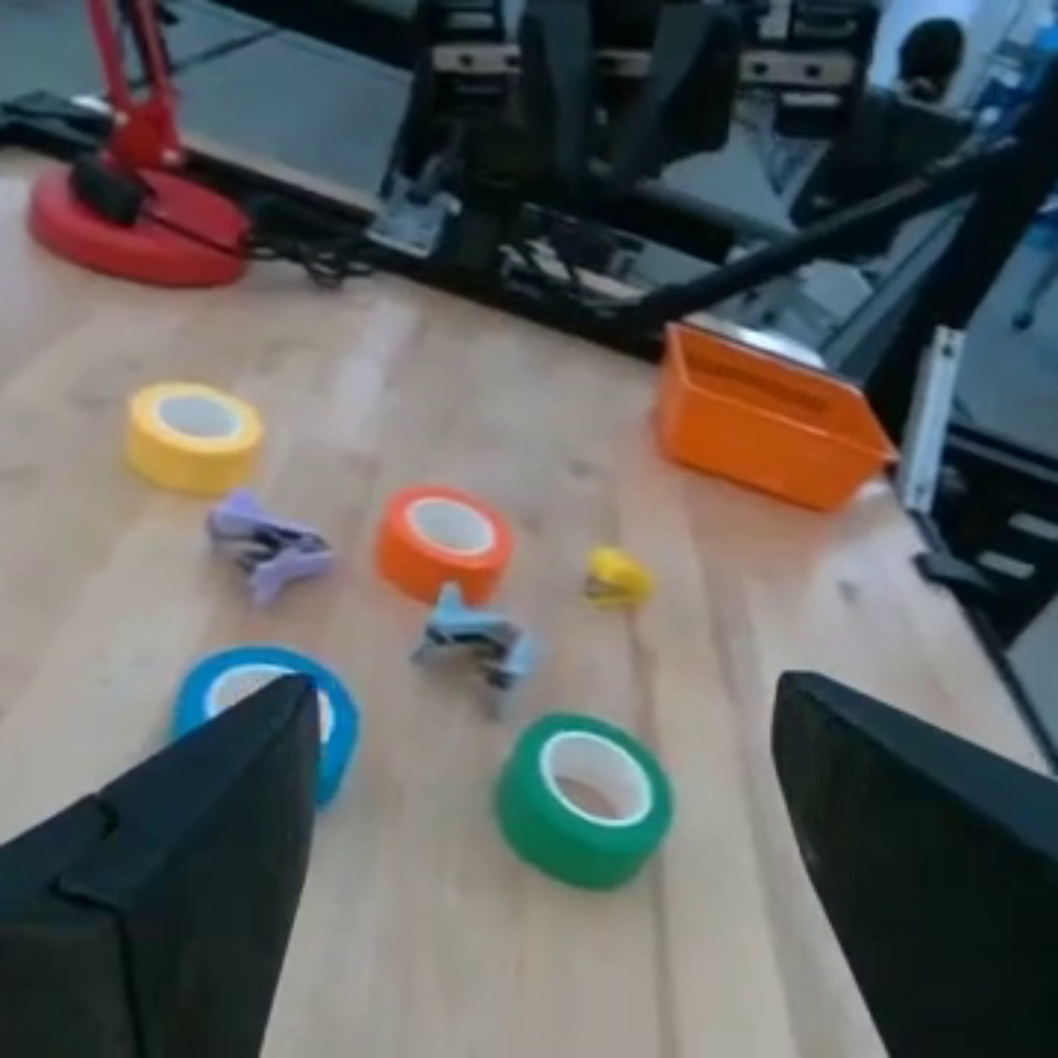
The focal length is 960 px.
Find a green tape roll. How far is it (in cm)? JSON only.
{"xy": [586, 803], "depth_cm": 34.4}
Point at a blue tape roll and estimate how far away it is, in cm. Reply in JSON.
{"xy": [221, 671], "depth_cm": 33.2}
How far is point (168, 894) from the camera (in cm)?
6.6
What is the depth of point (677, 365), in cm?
63.9
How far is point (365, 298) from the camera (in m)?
0.706
